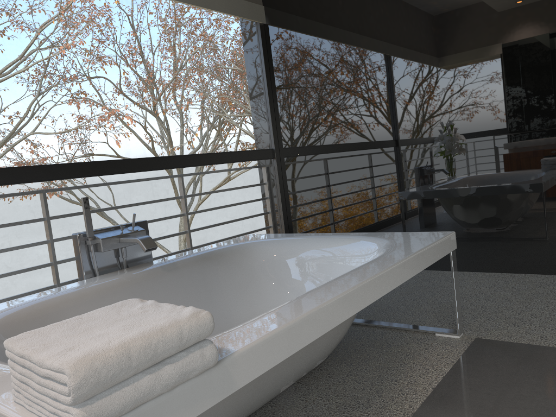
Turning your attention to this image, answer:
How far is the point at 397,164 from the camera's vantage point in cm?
369

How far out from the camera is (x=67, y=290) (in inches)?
80.1

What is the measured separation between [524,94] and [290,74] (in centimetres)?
187

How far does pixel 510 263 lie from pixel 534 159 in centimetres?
72

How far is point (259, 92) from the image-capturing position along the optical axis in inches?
332

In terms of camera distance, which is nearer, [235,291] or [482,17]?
[235,291]

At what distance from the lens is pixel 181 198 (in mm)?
6649

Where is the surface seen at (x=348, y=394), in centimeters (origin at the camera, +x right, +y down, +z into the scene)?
(27, 74, 188)

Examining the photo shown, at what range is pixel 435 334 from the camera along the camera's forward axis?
93.7 inches

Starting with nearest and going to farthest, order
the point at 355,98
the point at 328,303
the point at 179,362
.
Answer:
the point at 179,362, the point at 328,303, the point at 355,98

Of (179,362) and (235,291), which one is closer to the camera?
(179,362)

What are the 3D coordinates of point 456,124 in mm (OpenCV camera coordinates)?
(1251, -559, 3378)

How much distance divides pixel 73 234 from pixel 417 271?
5.17ft

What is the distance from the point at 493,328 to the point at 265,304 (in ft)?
3.77

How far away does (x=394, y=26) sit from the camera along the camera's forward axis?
140 inches

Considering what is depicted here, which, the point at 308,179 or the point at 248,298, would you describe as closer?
the point at 248,298

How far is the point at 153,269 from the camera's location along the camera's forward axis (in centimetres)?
234

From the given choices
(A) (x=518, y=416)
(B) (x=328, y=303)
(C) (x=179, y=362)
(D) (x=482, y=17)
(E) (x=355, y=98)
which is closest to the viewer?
(C) (x=179, y=362)

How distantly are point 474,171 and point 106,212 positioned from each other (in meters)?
3.10

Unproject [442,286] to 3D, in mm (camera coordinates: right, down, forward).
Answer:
(1081, 548, 3169)

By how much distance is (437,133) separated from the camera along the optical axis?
3.47m

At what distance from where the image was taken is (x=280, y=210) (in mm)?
4358

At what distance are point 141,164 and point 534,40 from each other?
264cm
